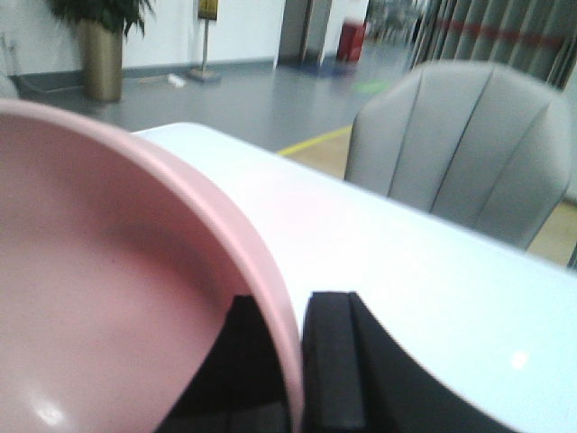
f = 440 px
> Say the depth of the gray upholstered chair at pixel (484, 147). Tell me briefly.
The gray upholstered chair at pixel (484, 147) has a depth from the camera of 0.967 m.
